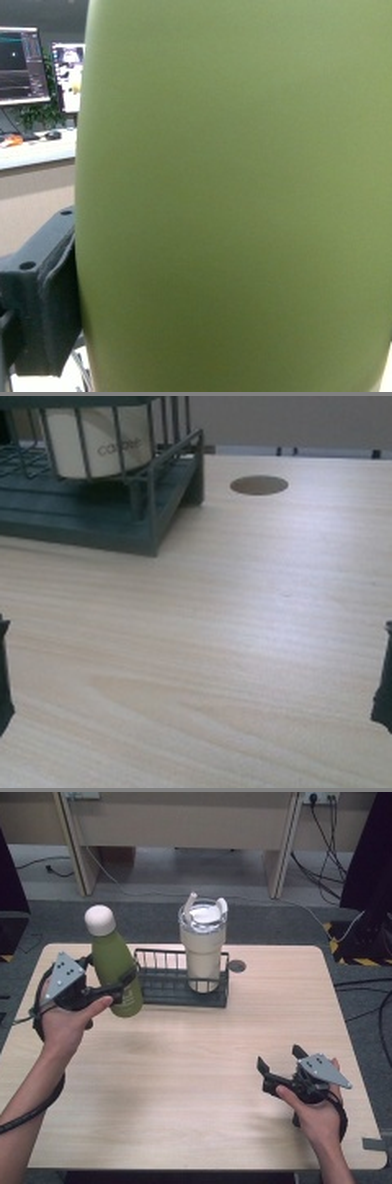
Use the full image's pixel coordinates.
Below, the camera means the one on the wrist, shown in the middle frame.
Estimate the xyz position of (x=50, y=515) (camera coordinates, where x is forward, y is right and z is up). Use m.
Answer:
(0.329, -0.109, 0.057)

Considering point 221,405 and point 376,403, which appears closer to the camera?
point 376,403

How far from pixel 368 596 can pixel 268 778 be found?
0.134 meters

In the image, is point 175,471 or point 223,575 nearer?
point 223,575

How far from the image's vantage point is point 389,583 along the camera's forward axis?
26.8 cm

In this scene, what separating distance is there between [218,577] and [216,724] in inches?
4.53

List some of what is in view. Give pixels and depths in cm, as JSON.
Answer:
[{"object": "basket", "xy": [55, 510], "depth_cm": 33.2}, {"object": "tumbler", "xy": [85, 417], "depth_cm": 27.2}]

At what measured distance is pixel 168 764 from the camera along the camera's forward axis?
0.166 metres

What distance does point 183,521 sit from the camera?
35.0 cm

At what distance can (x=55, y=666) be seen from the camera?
0.212 m

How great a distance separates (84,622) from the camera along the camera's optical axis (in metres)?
0.242

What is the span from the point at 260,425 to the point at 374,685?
151.0 centimetres

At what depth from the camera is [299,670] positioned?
0.208 m

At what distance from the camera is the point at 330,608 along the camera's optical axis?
248 millimetres

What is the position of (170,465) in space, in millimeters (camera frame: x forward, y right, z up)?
(339, -20, 94)

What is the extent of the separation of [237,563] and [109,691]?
13.1cm

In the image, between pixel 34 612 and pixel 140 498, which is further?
pixel 140 498

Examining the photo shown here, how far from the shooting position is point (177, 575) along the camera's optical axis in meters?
0.282
